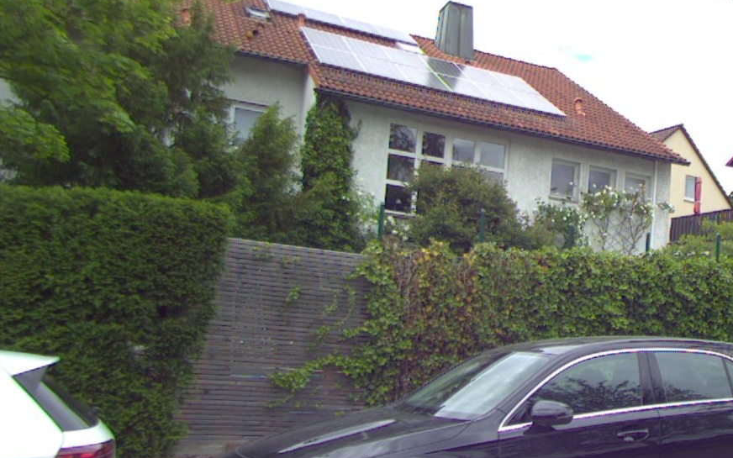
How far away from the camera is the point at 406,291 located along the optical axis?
9.70 meters

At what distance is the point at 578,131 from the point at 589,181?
2083 millimetres

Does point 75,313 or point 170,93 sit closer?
point 75,313

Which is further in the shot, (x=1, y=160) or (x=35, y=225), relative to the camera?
(x=1, y=160)

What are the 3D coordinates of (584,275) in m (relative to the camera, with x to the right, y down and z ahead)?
(2.77, 0.55, 10.26)

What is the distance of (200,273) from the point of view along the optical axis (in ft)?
26.6

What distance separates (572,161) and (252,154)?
7.63m

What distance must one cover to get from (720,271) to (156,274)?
735 centimetres

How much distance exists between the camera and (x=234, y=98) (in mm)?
18936

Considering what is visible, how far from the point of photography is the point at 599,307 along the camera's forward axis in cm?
1031

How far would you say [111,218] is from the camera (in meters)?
7.98

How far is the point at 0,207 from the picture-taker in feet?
25.2

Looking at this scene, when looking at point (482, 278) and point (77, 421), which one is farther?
point (482, 278)

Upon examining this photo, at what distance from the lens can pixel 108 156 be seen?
45.1 ft

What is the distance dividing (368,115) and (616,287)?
8.51m

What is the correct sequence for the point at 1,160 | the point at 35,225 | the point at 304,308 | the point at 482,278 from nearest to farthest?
the point at 35,225 < the point at 304,308 < the point at 482,278 < the point at 1,160

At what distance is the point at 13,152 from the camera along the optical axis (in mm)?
14658

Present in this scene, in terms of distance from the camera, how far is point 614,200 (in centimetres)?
1922

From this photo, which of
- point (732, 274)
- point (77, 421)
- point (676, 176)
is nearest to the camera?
point (77, 421)

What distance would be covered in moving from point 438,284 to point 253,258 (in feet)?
6.88

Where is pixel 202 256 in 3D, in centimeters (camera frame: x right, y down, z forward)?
(-148, 26, 815)

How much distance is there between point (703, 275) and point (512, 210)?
5397 millimetres

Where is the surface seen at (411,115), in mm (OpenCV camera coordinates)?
(1002, -2313, 18042)
